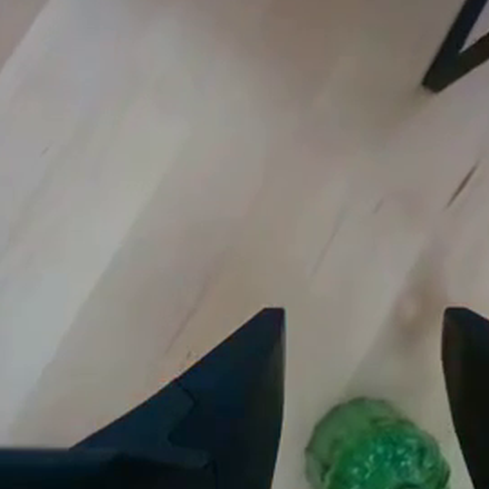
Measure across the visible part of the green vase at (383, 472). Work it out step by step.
Physical span ≈ 7.4 cm
Edge pixels: (306, 472), (450, 472)
Span in the image = 450 − 306 = 144 px
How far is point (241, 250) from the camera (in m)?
0.309
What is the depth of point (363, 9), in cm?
32.7
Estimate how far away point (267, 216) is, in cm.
31.3
